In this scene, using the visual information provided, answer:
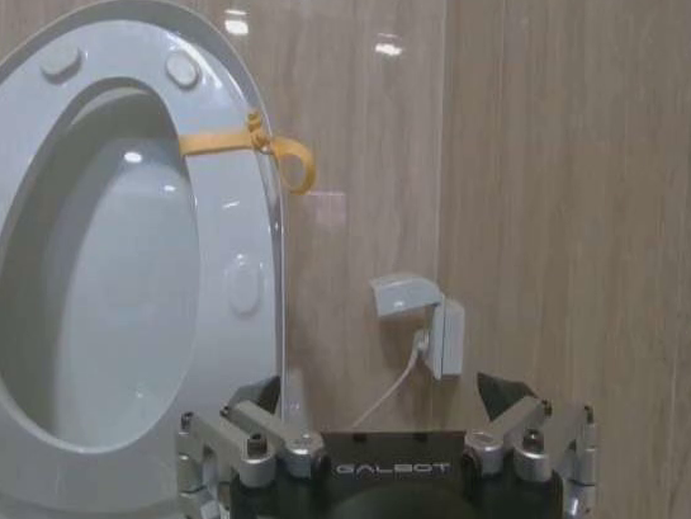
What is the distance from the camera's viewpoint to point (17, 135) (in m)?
0.454

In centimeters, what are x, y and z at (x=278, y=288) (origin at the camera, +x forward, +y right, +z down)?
(43.4, -7.0, 2.3)

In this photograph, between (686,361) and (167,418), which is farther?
(167,418)

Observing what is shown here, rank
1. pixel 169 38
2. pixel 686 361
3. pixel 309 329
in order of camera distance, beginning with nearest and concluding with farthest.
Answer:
pixel 686 361 → pixel 169 38 → pixel 309 329

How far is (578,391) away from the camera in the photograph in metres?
0.450

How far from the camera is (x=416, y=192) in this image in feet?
2.679

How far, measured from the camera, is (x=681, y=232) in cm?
32.4

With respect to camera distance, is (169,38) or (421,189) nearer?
(169,38)

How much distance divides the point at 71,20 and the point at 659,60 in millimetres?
664

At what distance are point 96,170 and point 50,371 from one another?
0.179 m

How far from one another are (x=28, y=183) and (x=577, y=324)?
24.22 inches

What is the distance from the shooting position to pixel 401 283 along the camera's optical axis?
27.77 inches

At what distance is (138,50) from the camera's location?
498 millimetres

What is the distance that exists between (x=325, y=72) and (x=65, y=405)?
0.599 meters

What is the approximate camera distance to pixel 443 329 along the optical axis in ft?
2.288

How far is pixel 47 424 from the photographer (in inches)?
17.45

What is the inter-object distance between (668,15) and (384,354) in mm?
583

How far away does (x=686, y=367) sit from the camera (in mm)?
317

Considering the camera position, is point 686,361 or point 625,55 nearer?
point 686,361

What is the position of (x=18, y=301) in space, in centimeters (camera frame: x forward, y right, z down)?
(43.6, -34.0, 3.3)

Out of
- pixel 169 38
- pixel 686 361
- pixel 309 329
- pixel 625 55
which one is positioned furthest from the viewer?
pixel 309 329

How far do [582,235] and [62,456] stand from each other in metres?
0.575

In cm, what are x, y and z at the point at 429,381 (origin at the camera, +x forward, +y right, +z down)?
(78.7, 16.3, 17.8)
